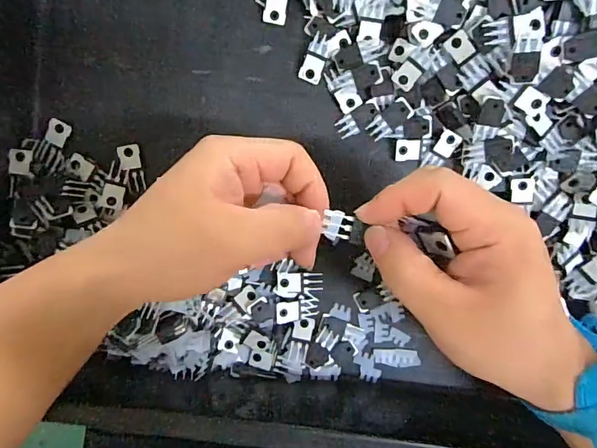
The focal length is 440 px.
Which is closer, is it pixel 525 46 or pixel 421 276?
pixel 421 276

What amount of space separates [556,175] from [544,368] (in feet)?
0.535

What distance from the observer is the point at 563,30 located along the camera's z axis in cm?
26.3

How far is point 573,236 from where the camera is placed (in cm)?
31.0

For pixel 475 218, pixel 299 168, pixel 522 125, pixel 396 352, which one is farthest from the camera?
pixel 396 352

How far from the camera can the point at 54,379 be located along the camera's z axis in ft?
0.760

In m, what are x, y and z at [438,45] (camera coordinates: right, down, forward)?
(0.093, -0.118, 0.287)

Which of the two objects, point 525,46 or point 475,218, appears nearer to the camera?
point 475,218

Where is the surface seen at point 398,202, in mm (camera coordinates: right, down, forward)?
(48, -10, 208)

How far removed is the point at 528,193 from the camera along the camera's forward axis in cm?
31.2

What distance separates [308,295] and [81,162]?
0.623 feet

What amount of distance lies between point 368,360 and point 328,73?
0.710 feet

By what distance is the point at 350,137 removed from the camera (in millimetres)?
321

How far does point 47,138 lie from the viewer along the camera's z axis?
1.011 feet

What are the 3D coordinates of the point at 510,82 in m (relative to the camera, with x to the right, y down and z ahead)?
(0.134, -0.089, 0.275)

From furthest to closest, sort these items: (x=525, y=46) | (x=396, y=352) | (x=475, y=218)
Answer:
1. (x=396, y=352)
2. (x=525, y=46)
3. (x=475, y=218)

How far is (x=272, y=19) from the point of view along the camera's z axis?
0.307 metres

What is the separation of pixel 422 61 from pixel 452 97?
33 millimetres

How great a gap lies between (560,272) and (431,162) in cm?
12.4

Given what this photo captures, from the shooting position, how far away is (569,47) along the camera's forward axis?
0.260 meters

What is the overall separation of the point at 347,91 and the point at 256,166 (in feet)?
0.425

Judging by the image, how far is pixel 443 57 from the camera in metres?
0.290

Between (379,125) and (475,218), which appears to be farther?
(379,125)
